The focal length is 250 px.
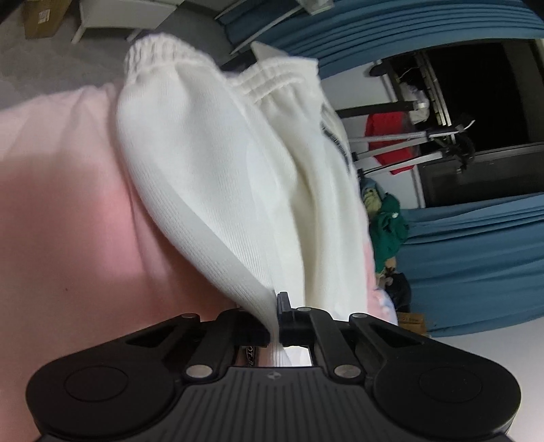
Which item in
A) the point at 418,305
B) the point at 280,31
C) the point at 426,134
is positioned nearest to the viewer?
the point at 426,134

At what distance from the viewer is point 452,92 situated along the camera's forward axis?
132.7cm

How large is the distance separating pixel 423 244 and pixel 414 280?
0.328m

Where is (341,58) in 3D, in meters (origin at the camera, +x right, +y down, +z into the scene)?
(0.425, -1.153, 1.268)

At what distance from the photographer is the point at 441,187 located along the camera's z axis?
157.2 cm

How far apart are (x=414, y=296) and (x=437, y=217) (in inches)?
27.39

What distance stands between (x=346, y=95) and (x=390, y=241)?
0.996 metres

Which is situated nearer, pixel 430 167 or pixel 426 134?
pixel 426 134

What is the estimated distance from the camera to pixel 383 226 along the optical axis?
1.299 metres

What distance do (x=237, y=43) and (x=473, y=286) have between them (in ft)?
8.334

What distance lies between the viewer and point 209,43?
1223 millimetres

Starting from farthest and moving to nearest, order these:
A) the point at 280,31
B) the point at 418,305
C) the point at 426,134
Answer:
the point at 418,305, the point at 280,31, the point at 426,134

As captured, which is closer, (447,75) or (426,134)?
(426,134)

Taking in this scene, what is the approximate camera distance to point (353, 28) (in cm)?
113.2

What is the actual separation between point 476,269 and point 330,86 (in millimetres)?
1718

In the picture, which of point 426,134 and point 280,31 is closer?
point 426,134

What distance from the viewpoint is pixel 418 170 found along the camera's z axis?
1507 mm

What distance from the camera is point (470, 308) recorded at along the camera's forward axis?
1586mm

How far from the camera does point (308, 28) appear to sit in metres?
1.204

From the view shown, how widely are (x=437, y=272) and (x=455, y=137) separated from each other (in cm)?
112.2

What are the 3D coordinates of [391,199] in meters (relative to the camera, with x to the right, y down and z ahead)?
(0.742, -0.254, 1.464)

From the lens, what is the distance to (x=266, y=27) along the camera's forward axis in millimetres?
1230

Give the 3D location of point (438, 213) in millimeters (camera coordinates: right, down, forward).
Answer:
(1151, -182, 1499)
